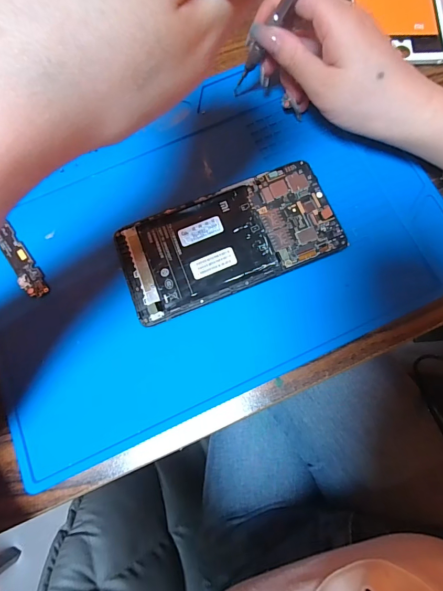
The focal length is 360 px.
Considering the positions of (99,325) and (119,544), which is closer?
(99,325)

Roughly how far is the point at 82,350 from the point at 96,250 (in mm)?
70

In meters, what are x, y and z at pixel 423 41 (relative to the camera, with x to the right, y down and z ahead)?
(0.166, -0.209, 0.273)

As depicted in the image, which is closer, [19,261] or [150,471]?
[19,261]

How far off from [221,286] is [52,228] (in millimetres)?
132

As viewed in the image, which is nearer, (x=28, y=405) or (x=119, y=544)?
(x=28, y=405)

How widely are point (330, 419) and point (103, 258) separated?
26.0cm

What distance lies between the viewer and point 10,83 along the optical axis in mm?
88

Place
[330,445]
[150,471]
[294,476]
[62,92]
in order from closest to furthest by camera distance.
[62,92] < [330,445] < [294,476] < [150,471]

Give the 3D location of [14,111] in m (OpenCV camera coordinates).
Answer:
(-0.051, -0.046, 0.090)

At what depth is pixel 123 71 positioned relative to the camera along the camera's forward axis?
0.10 metres

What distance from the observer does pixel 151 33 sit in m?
0.10

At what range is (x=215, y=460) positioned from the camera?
0.47 m

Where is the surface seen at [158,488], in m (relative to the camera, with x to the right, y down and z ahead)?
(-0.083, 0.259, 0.523)

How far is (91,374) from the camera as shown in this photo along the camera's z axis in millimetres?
246

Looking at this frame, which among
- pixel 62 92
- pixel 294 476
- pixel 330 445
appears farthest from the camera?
pixel 294 476

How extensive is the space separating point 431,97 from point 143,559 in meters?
0.55

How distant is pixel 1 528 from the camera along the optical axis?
0.763ft

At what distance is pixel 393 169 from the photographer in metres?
0.25

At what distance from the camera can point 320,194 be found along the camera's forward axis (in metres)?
0.24

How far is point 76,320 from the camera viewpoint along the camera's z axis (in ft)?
0.83

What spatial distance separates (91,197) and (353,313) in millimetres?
205

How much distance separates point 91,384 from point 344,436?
9.76 inches
